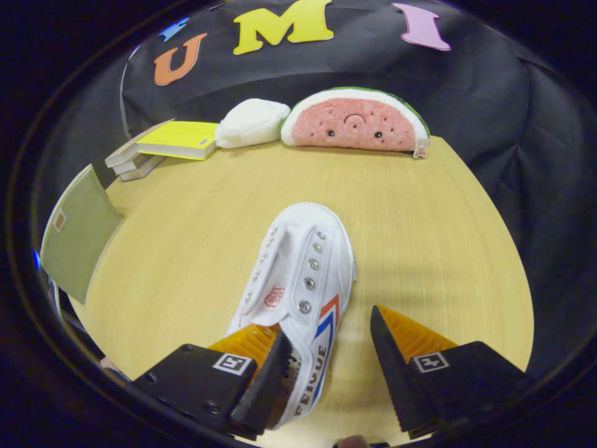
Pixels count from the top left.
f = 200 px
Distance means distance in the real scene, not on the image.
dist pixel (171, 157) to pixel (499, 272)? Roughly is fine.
862 millimeters
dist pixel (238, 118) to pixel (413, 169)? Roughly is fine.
391 millimeters
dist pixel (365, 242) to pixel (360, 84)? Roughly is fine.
612 millimeters
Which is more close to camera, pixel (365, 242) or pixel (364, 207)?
Pixel (365, 242)
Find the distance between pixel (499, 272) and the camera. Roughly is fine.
132 millimeters
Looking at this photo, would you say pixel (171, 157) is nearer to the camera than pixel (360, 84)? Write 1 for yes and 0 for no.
0
